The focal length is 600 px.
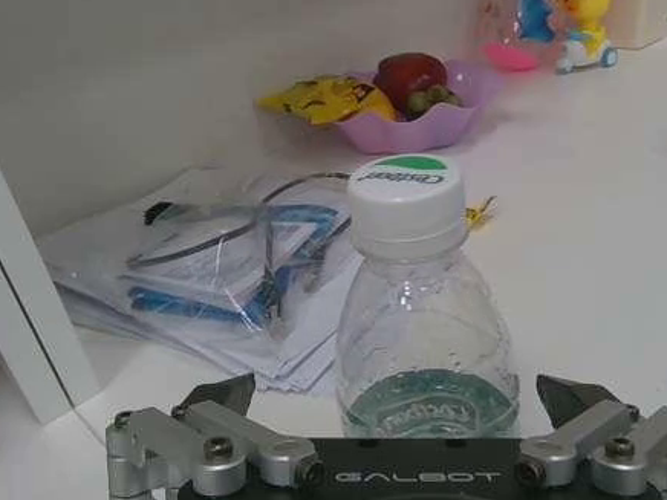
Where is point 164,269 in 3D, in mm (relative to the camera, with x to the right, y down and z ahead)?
(-112, 13, 404)

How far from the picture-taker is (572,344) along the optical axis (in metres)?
0.349

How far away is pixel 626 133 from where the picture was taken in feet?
2.000

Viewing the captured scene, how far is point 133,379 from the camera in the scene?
0.380 metres

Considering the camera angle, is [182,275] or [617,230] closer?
[182,275]

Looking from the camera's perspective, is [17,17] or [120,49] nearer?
[17,17]

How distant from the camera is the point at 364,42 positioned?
752 millimetres

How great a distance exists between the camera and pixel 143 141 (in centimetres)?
59.8

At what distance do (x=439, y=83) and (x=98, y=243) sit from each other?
1.345 feet

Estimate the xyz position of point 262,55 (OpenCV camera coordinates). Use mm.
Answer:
(-78, -213, 659)

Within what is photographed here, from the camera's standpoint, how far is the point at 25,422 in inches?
14.23

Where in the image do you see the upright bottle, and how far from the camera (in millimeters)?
[419,321], 168 millimeters

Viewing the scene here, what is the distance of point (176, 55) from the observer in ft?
1.953

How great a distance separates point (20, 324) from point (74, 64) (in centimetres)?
29.6

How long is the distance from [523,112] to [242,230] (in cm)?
43.5

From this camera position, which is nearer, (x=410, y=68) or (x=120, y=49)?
(x=120, y=49)

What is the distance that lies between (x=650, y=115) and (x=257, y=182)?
439 mm

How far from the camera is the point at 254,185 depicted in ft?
1.809
